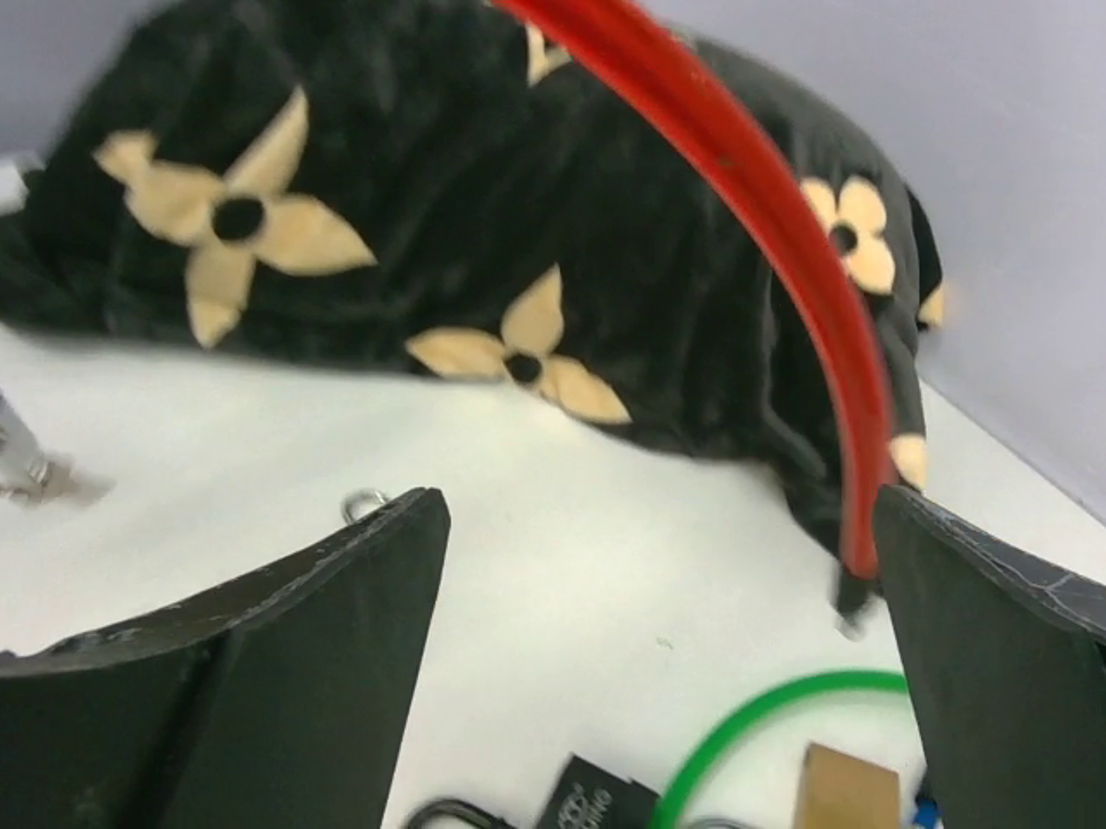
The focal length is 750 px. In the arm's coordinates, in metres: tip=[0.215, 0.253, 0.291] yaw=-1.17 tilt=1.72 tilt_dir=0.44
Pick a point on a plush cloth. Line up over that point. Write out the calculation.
Plush cloth: pixel (458, 225)
Where the gripper would land: below the picture
Gap right in the picture ≈ -0.095 m
Gap up in the picture ≈ 0.326 m
Picture right, in the arm's axes = (cos(yaw), sin(yaw)) = (cos(-1.17), sin(-1.17)) = (0.390, -0.921)
Picture up, in the arm's axes = (-sin(yaw), cos(yaw)) = (0.921, 0.390)
Move = gap right × picture right + gap up × picture up = -0.095 × (0.390, -0.921) + 0.326 × (0.921, 0.390) = (0.263, 0.215) m
New position = tip + move = (0.215, 0.253) + (0.263, 0.215) = (0.478, 0.468) m
Distance to move = √(0.263² + 0.215²) = 0.340 m
Lined up to begin with (within 0.02 m)? 0.340 ≥ 0.02, so no
